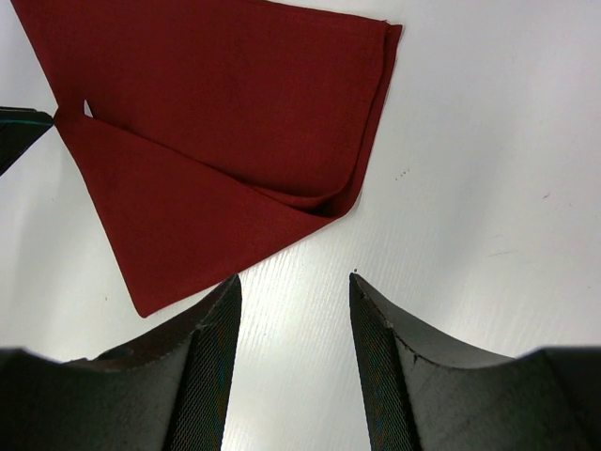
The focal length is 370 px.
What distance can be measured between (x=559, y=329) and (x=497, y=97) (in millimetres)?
184

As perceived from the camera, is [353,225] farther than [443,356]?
Yes

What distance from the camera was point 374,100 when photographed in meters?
0.309

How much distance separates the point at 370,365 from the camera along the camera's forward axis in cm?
10.2

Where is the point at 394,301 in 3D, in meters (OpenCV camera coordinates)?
(0.082, 0.064, 0.313)

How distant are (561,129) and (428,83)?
0.339 feet

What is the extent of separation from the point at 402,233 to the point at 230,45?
238 millimetres

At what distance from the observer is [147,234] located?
0.386 metres

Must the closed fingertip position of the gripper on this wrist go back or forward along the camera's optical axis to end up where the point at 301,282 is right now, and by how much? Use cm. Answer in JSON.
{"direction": "forward", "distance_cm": 18.9}

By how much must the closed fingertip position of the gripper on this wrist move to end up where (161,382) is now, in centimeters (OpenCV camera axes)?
(-2.1, 0.5, -8.9)

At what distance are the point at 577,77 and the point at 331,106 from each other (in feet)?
0.603

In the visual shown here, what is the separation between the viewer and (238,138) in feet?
1.147

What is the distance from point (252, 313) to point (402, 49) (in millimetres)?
270

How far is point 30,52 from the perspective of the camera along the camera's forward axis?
0.434m

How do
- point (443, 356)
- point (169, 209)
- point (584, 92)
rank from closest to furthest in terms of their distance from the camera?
point (443, 356) → point (584, 92) → point (169, 209)

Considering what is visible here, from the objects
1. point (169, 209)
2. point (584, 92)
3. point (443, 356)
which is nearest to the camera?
point (443, 356)

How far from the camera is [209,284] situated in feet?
1.197

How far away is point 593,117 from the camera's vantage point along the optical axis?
264 mm

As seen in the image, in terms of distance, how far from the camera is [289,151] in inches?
13.15

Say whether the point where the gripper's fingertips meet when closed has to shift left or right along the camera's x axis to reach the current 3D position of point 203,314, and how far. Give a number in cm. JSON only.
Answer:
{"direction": "left", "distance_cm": 2.4}

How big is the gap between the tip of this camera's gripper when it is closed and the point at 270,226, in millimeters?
196

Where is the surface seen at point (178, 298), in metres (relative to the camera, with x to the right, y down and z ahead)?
(-0.123, 0.074, 0.377)

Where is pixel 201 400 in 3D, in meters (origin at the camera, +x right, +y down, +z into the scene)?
(-0.022, 0.040, 0.084)

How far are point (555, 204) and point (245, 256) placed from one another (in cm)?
26.0

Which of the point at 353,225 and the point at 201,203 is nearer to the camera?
the point at 353,225

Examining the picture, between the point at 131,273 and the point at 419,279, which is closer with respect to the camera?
the point at 419,279

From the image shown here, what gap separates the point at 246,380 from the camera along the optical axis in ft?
1.184
